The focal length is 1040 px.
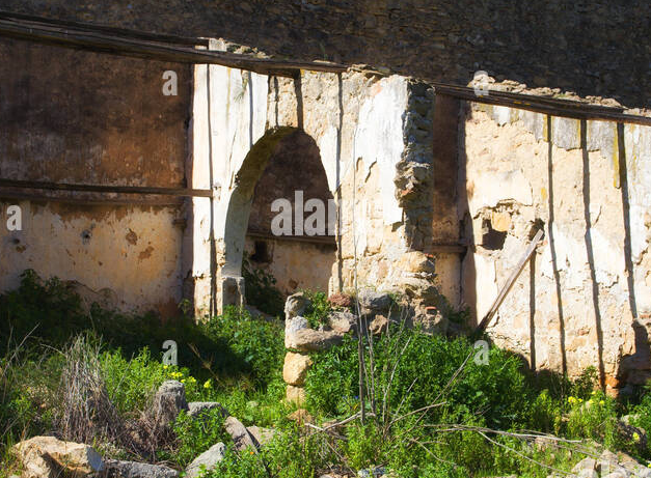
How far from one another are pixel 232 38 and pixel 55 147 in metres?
3.60

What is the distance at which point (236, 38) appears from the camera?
14.7 m

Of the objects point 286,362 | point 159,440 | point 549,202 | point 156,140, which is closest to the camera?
point 159,440

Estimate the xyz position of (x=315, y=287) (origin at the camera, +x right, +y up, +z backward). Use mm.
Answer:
(-133, -629, -13332)

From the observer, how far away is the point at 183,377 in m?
8.40

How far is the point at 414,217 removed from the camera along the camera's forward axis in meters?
9.60

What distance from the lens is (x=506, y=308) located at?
36.4ft

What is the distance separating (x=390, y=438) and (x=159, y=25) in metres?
8.62

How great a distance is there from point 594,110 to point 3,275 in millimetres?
6510

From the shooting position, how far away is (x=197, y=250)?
484 inches

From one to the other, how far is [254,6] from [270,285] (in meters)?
4.48

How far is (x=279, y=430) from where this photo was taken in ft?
24.0

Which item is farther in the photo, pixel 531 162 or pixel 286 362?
pixel 531 162

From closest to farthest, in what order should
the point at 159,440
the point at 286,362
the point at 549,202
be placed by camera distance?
1. the point at 159,440
2. the point at 286,362
3. the point at 549,202

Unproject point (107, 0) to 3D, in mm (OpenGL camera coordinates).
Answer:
(-2941, 3218, -14091)

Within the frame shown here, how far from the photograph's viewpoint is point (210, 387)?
849 cm

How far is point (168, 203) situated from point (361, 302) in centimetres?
457

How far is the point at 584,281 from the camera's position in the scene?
1019 cm

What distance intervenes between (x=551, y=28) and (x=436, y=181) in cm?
574

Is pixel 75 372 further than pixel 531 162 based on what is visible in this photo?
No

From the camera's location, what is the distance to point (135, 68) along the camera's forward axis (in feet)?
41.5

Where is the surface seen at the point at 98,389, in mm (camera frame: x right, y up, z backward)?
(-1546, -1024, -7027)

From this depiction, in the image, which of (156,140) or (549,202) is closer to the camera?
(549,202)
